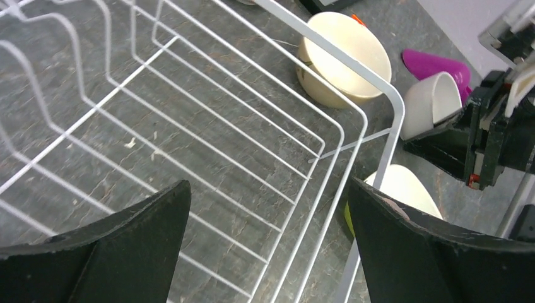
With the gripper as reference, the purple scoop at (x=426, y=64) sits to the right.
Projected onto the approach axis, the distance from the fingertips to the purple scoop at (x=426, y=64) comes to 30.6 centimeters.
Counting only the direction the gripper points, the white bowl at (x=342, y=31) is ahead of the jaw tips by 25.1 centimeters.
